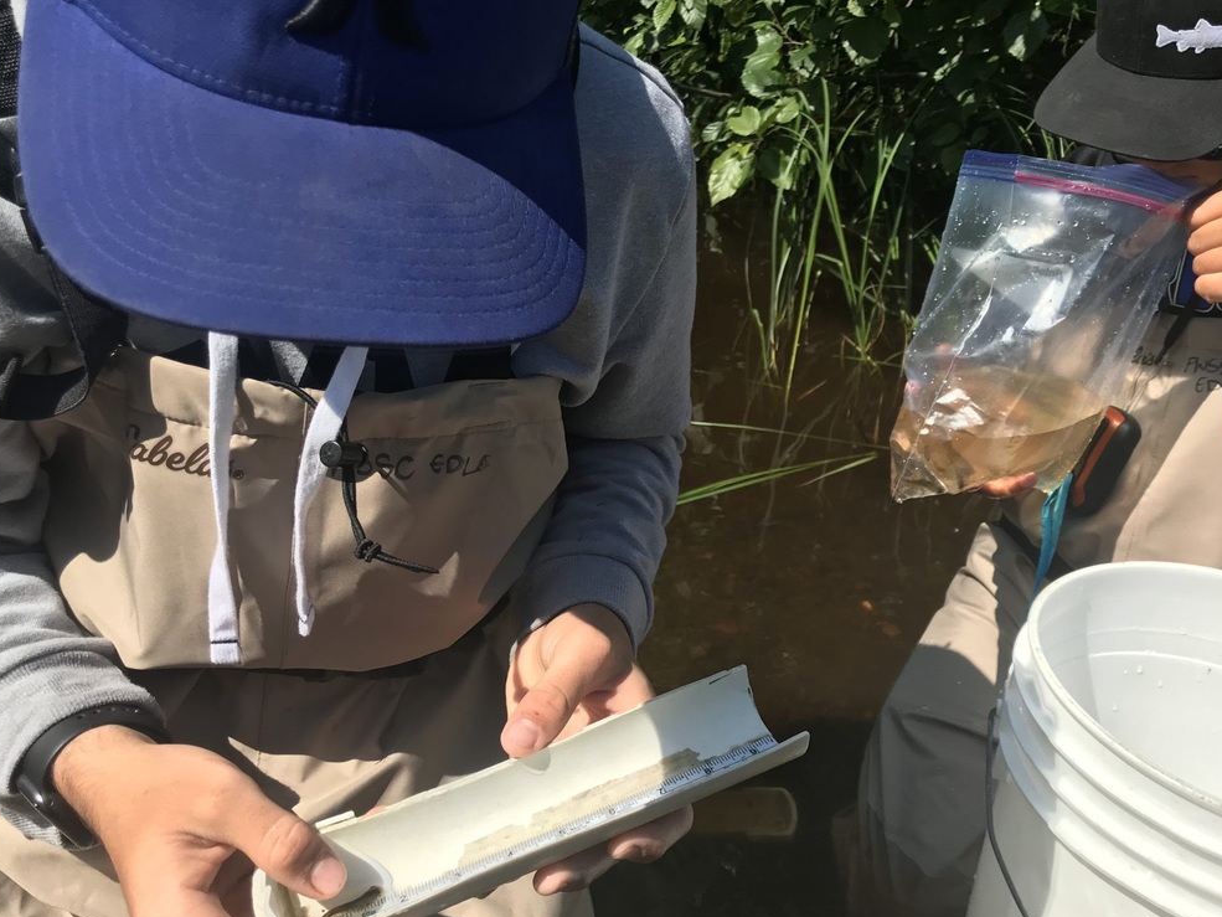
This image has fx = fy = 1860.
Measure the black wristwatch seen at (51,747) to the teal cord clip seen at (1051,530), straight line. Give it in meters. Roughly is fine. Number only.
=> 0.7
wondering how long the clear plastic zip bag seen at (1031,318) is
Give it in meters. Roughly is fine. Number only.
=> 0.3
